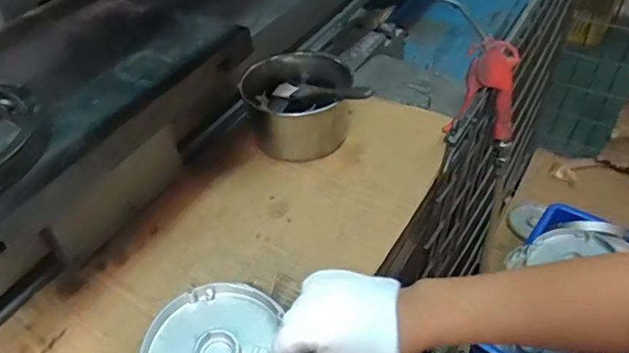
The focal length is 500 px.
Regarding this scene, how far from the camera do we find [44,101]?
0.503 metres

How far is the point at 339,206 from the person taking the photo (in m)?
0.613

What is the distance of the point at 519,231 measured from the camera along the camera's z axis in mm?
1367

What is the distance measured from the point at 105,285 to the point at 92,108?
19.4cm

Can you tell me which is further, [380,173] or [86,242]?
[380,173]

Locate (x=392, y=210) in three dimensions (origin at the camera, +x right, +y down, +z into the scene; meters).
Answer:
(0.090, 0.039, 0.604)

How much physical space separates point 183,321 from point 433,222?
447mm

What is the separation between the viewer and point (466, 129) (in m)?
0.590

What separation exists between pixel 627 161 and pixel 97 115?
5.112 ft

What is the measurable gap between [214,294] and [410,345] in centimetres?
19.9

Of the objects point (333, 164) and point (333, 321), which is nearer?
point (333, 321)

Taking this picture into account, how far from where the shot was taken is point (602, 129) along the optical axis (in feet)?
5.152

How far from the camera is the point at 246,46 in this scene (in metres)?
0.584

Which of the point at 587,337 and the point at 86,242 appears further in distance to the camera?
the point at 86,242

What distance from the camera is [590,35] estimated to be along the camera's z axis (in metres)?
2.199

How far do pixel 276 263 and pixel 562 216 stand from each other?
74.7 cm

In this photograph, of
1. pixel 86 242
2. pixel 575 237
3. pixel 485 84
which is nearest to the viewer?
pixel 86 242

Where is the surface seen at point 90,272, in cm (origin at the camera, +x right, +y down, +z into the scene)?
(-24.9, 10.6, 54.4)

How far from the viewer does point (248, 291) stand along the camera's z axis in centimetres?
50.4

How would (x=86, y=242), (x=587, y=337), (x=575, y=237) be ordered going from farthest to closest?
(x=575, y=237)
(x=86, y=242)
(x=587, y=337)

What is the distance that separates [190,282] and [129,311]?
0.068m

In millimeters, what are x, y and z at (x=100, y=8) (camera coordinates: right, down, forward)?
(-289, -227, 649)

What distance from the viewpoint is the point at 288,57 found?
2.307ft
